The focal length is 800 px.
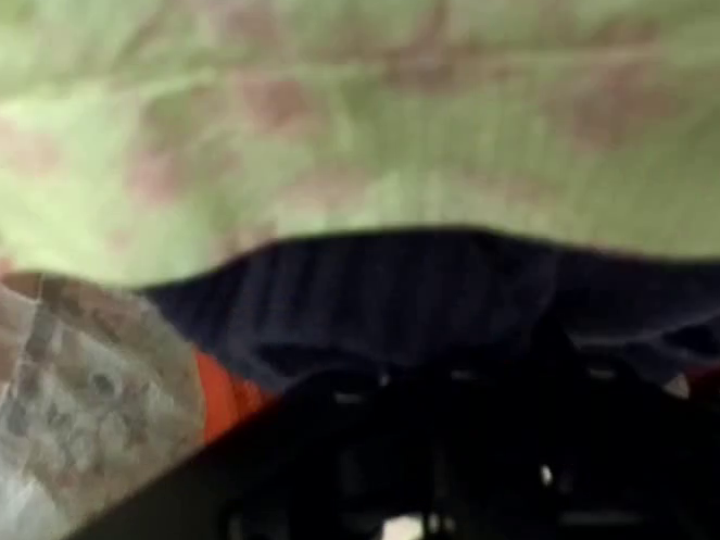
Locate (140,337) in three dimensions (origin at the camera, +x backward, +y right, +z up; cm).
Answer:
(-37.2, -10.3, -3.2)

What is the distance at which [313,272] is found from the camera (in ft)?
0.440

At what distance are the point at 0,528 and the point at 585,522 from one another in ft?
0.845

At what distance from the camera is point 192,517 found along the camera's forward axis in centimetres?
9.4

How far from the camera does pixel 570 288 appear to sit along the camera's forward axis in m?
0.143

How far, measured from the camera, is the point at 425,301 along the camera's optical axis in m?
0.133

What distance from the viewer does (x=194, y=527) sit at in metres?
0.092

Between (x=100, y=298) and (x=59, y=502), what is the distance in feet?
0.307

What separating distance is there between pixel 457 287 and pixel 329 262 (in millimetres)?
22

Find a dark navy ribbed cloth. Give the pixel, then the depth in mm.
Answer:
[386, 294], 134 mm

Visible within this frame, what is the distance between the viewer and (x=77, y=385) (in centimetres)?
32.8

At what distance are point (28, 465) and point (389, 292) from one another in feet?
0.730

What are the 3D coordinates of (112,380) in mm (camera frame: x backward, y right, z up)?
(-347, -109, -49)

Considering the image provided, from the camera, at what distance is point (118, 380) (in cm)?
35.1

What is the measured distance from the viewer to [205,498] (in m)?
0.097
